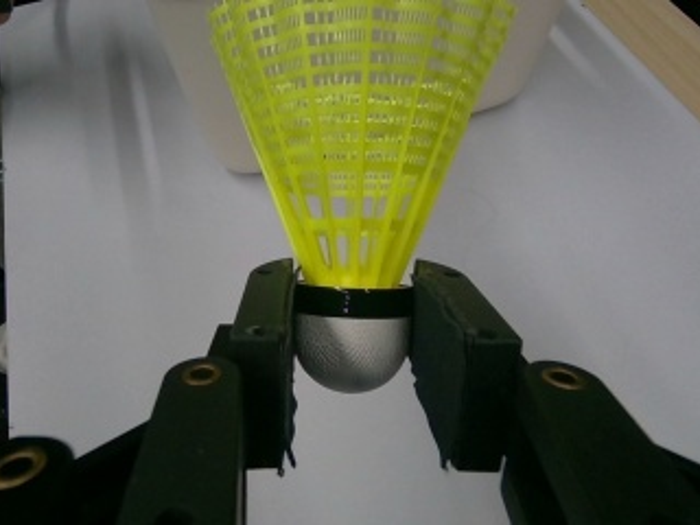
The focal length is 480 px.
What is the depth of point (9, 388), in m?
0.29
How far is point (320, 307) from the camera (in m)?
0.09
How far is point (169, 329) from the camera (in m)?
0.30
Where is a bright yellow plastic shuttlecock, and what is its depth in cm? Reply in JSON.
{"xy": [355, 73], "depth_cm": 7.2}
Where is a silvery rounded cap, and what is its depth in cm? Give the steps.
Position in the image: (353, 322)
Endpoints: (352, 392), (354, 289)
Size in the image = √((354 − 352)² + (392 − 289)²) = 103 px
Actual size ≈ 2.0 cm
Distance = focal length × actual size ÷ size in the image = 480 × 2.0 ÷ 103 = 9.3 cm
